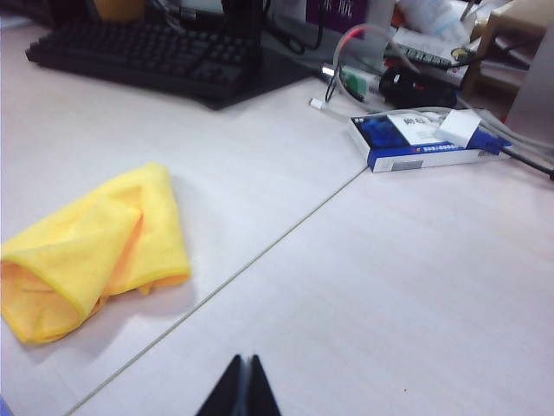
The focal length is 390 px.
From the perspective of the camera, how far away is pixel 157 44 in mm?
623

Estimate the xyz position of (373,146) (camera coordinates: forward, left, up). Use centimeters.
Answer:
(47.8, -11.1, 7.3)

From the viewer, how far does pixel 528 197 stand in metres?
0.456

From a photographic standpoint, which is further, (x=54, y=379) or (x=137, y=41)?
(x=137, y=41)

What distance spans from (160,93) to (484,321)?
52.0cm

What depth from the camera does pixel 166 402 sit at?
0.267m

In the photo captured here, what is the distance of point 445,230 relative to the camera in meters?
0.406

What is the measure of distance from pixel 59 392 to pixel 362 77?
55.7cm

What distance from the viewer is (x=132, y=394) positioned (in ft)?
0.883

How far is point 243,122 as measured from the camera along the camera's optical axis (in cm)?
54.9

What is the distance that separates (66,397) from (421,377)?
0.815 ft

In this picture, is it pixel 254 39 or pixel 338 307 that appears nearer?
pixel 338 307

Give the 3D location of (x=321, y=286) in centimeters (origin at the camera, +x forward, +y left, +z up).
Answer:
(34.5, -3.5, -7.0)

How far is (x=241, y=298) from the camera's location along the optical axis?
33.1 cm

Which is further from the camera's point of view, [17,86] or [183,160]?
[17,86]

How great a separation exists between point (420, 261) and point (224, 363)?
0.202 metres

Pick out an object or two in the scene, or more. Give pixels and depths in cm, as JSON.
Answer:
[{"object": "rag", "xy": [96, 247], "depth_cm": 30.5}]

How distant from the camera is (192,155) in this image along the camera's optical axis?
1.592 ft
